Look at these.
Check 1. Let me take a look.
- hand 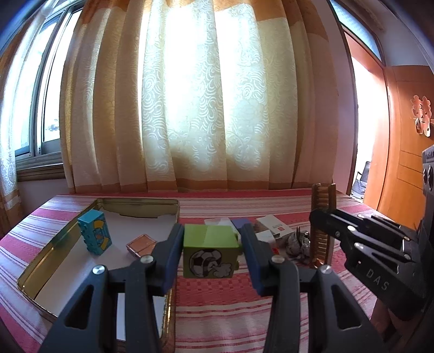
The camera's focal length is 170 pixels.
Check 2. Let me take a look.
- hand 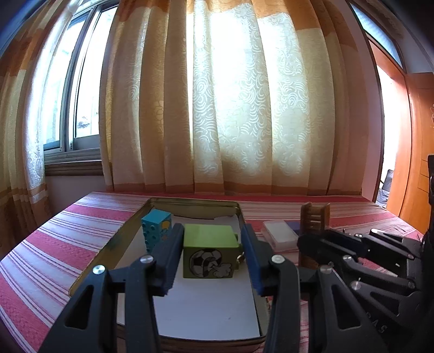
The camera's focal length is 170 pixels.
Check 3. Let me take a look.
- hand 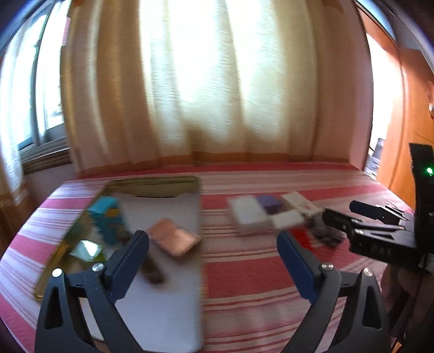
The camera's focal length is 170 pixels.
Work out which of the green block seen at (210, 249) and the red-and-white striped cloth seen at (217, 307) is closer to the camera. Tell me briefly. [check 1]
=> The green block is closer to the camera.
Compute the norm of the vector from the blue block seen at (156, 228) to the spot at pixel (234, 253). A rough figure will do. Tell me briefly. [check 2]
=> I get 15 centimeters.
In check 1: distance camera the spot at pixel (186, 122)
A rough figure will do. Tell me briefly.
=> 47 centimeters or so.
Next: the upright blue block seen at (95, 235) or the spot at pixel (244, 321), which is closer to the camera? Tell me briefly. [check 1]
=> I'd say the spot at pixel (244, 321).
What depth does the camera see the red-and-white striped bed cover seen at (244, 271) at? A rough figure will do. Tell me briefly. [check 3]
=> 18 centimeters from the camera.
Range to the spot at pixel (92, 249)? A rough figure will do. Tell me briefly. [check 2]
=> Estimated at 22 centimeters.
